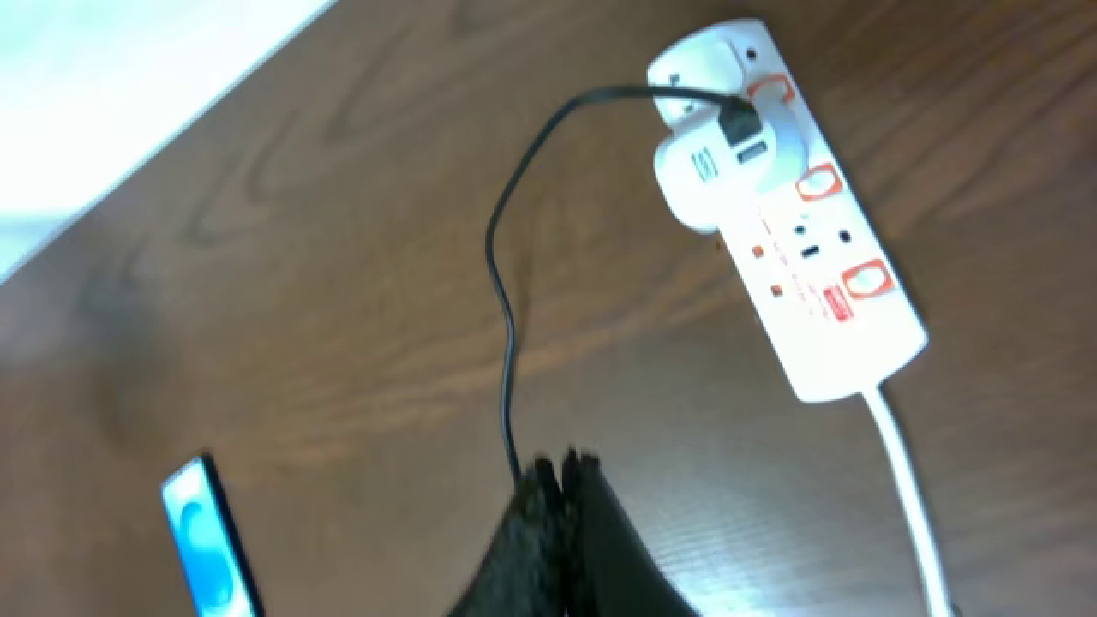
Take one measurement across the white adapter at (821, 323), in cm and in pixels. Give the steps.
True size ≈ 6.6 cm
Endpoints: (776, 348), (899, 282)
Size in pixels = sqrt((899 - 776)^2 + (348 - 282)^2) = 140 px
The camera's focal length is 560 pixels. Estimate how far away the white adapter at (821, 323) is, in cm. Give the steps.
Depth = focal length * true size / size in pixels = 560 * 6.6 / 140 = 26.4 cm
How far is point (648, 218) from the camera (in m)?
0.341
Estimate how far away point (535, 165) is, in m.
0.374
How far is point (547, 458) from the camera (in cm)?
36.3
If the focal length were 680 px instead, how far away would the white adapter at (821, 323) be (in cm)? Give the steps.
Depth = focal length * true size / size in pixels = 680 * 6.6 / 140 = 32.1 cm
